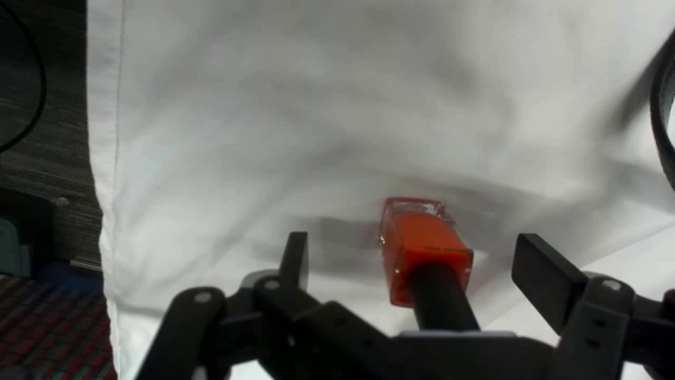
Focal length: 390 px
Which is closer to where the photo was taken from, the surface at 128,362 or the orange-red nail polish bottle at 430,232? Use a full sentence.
Of the surface at 128,362 and the orange-red nail polish bottle at 430,232, the shallower in depth is the orange-red nail polish bottle at 430,232.
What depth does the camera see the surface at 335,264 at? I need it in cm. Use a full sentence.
The estimated depth of the surface at 335,264 from the camera is 18.1 cm.
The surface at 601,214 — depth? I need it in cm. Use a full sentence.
Relative to the camera, the surface at 601,214 sits at a depth of 17.0 cm.
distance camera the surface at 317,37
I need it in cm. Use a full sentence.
The surface at 317,37 sits 14.4 cm from the camera.
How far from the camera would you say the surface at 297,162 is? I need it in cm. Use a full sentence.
The camera sees the surface at 297,162 at a depth of 16.2 cm.
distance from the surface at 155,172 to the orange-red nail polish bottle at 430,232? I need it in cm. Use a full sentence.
As the crow flies, the surface at 155,172 to the orange-red nail polish bottle at 430,232 is 11.6 cm.
